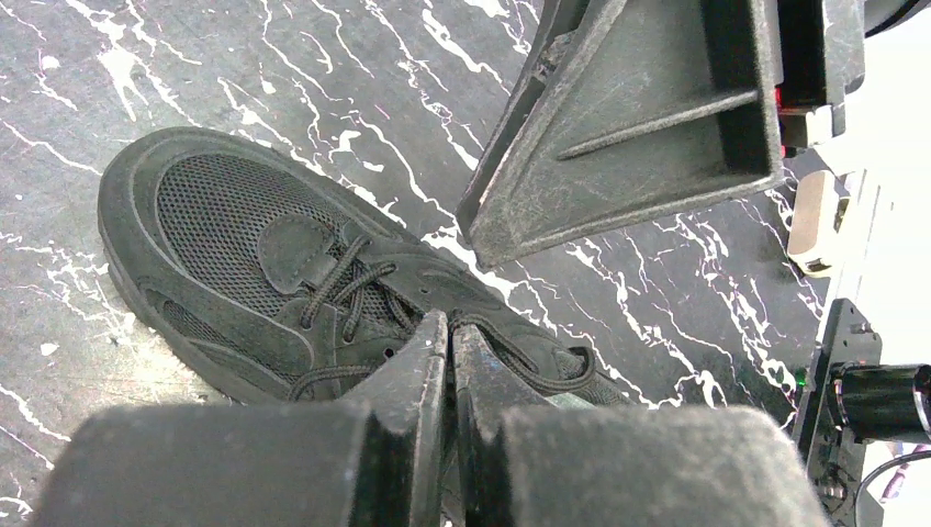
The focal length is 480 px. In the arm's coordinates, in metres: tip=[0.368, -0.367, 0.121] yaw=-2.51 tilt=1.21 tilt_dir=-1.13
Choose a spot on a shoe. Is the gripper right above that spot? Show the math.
Shoe: pixel (282, 284)
Going straight down, the gripper lands at: (358, 356)
Error right in the image ≈ -0.047 m
Error up in the image ≈ 0.015 m
Image right, in the arm's axes = (cos(yaw), sin(yaw)) = (cos(-2.51), sin(-2.51)) = (-0.807, -0.590)
Image up, in the arm's axes = (-sin(yaw), cos(yaw)) = (0.590, -0.807)
Move = error right * image right + error up * image up = -0.047 * (-0.807, -0.590) + 0.015 * (0.590, -0.807) = (0.047, 0.016) m
Target = tip + move = (0.368, -0.367) + (0.047, 0.016) = (0.415, -0.351) m
Length of the move = sqrt(0.047^2 + 0.016^2) = 0.050 m
Lined up (within 0.02 m)? 0.050 >= 0.02, so no
